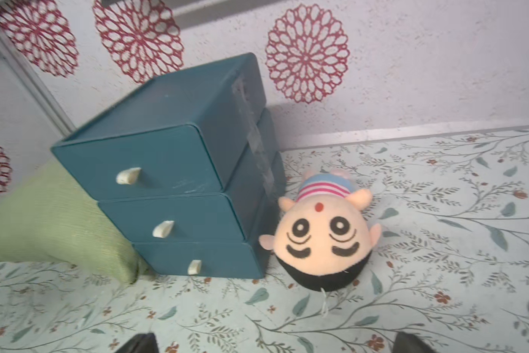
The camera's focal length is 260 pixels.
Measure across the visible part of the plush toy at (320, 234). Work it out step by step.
Physical span ~ 14.6 cm
Opposite edges: (289, 273), (357, 188)
Span in pixels = sqrt((357 - 289)**2 + (273 - 188)**2) = 109 px
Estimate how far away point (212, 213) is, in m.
0.296
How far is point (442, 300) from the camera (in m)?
0.285
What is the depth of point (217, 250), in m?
0.339
